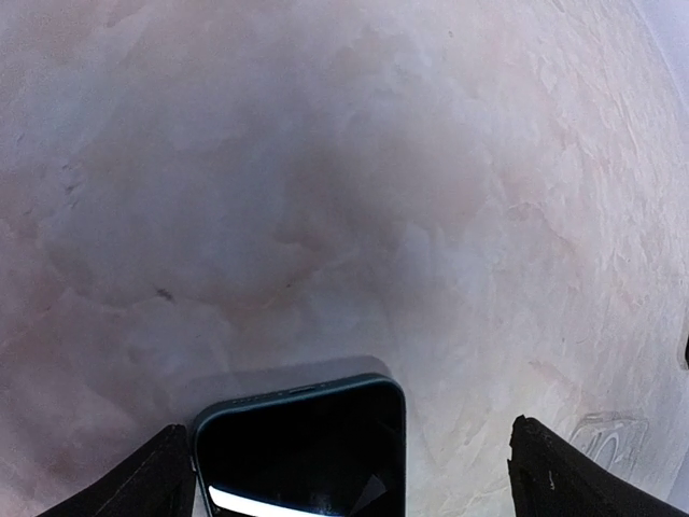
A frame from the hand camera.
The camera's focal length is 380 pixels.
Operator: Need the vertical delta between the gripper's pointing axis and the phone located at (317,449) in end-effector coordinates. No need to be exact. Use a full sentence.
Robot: To bring the jaws onto the phone located at (317,449) vertically in the wrist view, the gripper should travel 14mm down.
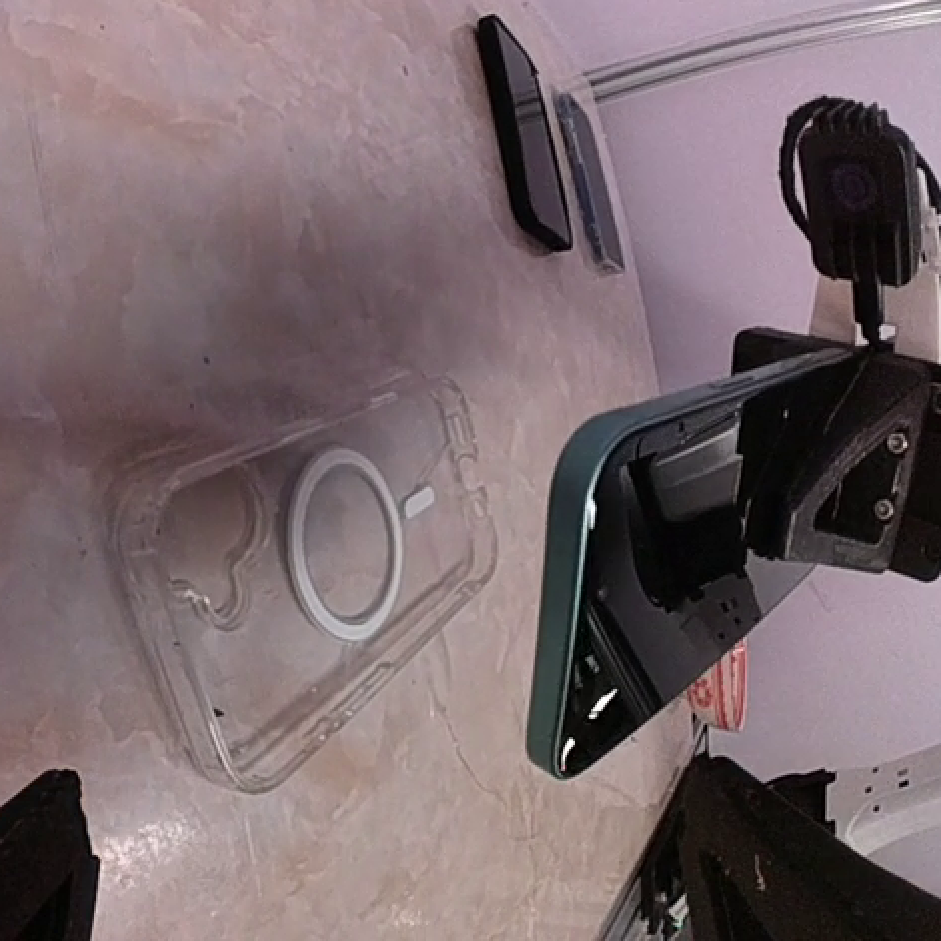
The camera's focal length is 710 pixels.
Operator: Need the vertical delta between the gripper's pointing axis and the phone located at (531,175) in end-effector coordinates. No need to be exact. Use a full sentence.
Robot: To bring the jaws onto the phone located at (531,175) vertically in the wrist view, the gripper should travel 69mm up.
